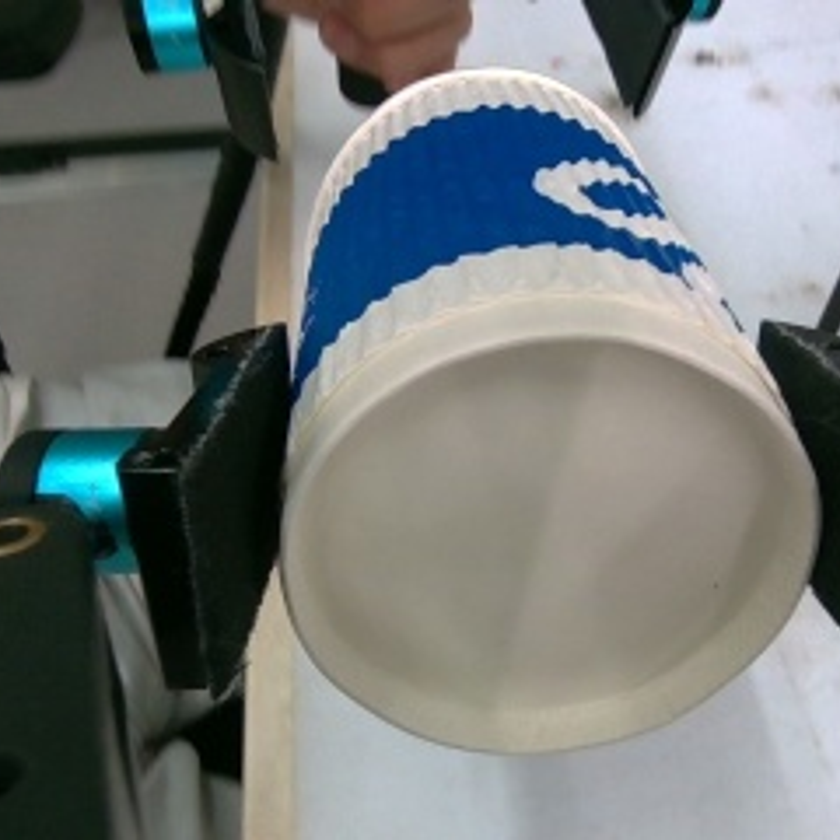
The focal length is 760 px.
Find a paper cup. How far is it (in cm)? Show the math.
Location: (551, 516)
Opposite edges: (295, 411), (782, 411)
Span in pixels = 782 − 295 = 487 px
True span ≈ 4.7 cm
Depth = focal length × true span ÷ span in pixels = 760 × 4.7 ÷ 487 = 7.3 cm
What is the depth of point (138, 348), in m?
1.132
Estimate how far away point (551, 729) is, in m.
0.092
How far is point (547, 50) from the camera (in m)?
0.424
